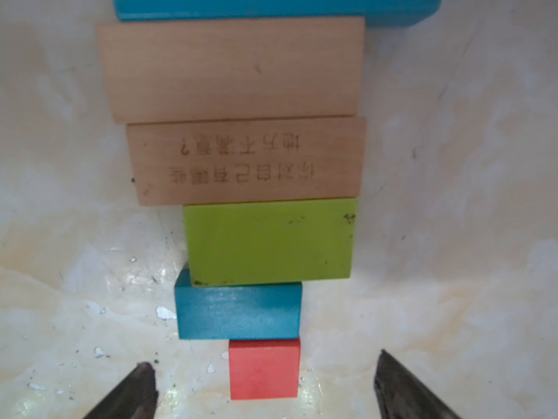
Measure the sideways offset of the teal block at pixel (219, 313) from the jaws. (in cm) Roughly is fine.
2 to the left
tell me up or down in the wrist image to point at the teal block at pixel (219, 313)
up
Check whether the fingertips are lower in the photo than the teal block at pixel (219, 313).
yes
